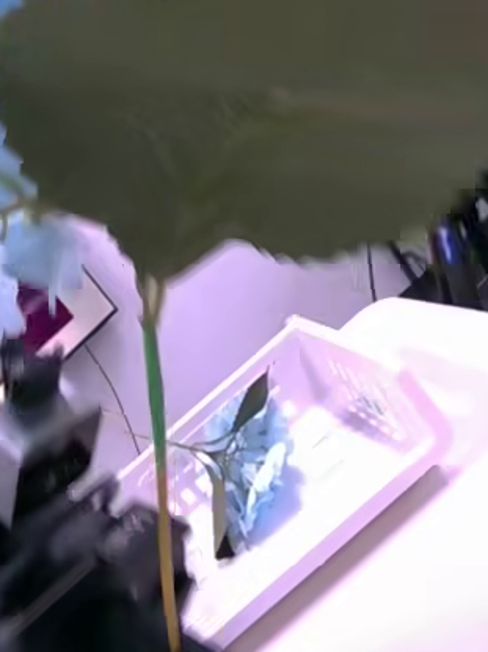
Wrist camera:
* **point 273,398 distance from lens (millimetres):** 803
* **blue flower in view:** Yes
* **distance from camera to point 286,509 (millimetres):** 680
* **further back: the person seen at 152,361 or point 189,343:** Not in frame
